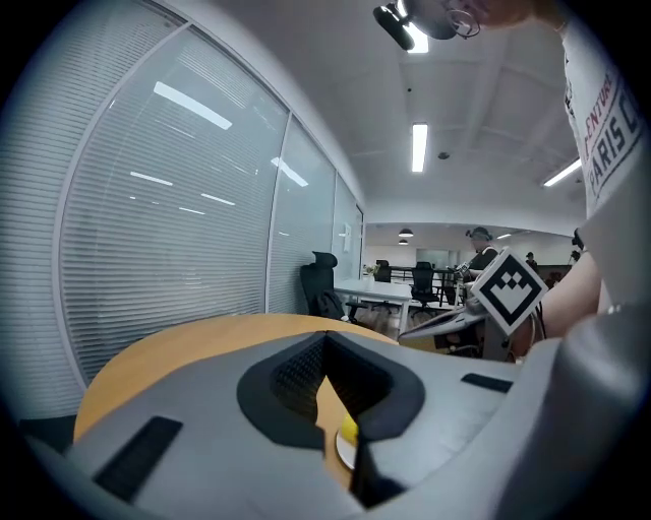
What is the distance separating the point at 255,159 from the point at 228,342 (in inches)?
41.27

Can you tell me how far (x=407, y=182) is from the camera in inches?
134.91

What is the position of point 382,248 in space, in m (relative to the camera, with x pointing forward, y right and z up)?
(4.972, 1.957, 0.328)

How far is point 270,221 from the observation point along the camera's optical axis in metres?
1.038

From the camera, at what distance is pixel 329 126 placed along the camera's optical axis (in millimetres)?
1774

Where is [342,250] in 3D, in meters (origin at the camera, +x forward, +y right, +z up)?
(2.462, 0.283, 0.125)

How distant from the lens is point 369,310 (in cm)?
328.0

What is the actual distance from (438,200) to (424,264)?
5.396 ft

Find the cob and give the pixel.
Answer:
(349,428)

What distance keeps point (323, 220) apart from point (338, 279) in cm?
97.7

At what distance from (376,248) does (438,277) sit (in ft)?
7.158

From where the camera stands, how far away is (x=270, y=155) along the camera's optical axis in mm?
966

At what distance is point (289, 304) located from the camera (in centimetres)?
127.4

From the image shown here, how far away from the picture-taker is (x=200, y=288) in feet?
2.102

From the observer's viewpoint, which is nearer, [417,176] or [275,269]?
[275,269]

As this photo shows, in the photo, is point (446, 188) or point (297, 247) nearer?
point (297, 247)

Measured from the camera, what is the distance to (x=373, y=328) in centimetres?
233.9

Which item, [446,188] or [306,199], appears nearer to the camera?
[306,199]
